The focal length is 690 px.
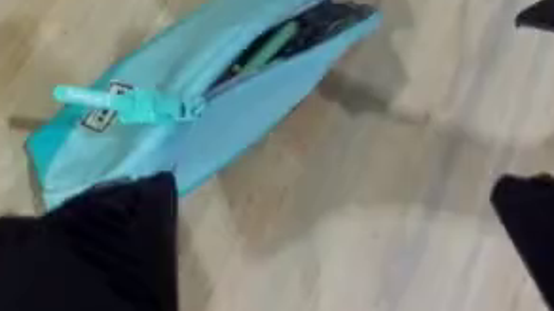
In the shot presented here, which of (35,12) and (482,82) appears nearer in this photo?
(35,12)

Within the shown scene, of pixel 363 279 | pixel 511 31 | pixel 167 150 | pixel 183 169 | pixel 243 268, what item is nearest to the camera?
pixel 167 150

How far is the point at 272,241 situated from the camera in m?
0.452

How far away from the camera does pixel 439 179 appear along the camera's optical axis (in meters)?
0.536

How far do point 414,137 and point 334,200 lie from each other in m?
0.090

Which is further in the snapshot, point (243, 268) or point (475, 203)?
point (475, 203)

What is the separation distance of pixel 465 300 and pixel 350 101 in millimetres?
166

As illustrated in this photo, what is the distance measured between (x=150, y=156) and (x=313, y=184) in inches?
6.97

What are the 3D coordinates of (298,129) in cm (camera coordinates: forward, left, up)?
(48.1, -1.4, 1.8)

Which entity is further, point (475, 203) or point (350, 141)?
point (475, 203)

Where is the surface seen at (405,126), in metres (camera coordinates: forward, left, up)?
(0.530, -0.093, 0.022)

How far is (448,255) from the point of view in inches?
20.68

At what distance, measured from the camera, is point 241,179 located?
0.450m

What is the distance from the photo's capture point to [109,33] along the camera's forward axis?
42.3 cm

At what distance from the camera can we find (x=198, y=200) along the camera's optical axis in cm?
43.1

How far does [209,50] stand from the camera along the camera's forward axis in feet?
1.127

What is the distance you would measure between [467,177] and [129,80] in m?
0.293

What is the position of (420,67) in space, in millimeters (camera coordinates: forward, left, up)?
(550, -108, 68)

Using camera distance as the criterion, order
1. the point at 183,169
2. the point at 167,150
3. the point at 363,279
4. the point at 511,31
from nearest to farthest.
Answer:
the point at 167,150, the point at 183,169, the point at 363,279, the point at 511,31

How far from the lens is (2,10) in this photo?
39.1 cm

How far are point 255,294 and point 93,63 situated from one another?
0.176m

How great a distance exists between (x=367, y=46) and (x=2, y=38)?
0.267 metres

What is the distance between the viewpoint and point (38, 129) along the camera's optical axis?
0.378m
